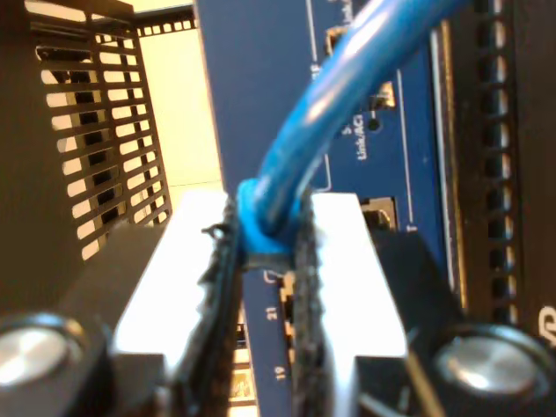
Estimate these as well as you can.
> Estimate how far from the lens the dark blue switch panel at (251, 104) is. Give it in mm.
about 107 mm
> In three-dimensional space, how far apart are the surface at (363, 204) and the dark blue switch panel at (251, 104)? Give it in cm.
about 3.0 cm
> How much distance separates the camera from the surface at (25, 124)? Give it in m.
about 0.307 m
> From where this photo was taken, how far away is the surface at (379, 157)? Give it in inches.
about 4.2 in
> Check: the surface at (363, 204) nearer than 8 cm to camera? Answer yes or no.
no
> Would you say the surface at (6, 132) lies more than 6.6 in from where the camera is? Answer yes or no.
yes
